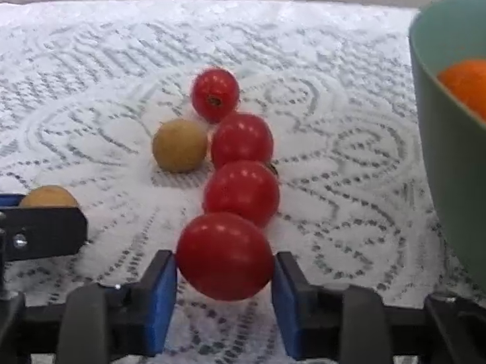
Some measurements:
<question>Ranking the objects by how close they appear to the image's bottom edge, closest first, does the tan fruit at [178, 146] rank above the red cherry tomato at [223, 254]?</question>
<answer>No.</answer>
<question>If a torch held at the camera lights two identical objects, which ends up lit more weakly, the tan fruit at [178, 146] or the red cherry tomato at [223, 254]?</question>
<answer>The tan fruit.</answer>
